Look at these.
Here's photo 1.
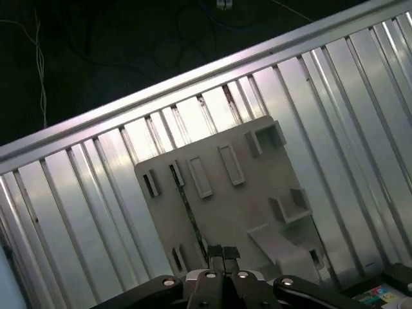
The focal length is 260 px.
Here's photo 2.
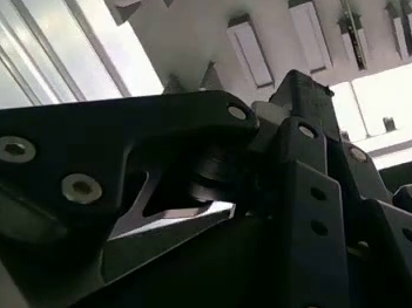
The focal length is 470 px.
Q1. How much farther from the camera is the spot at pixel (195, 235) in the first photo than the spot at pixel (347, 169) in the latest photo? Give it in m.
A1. 0.232

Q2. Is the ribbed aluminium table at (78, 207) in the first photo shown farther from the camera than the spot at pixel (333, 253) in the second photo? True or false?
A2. True.

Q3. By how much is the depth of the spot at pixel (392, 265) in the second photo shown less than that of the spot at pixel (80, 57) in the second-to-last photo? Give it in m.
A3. 1.073

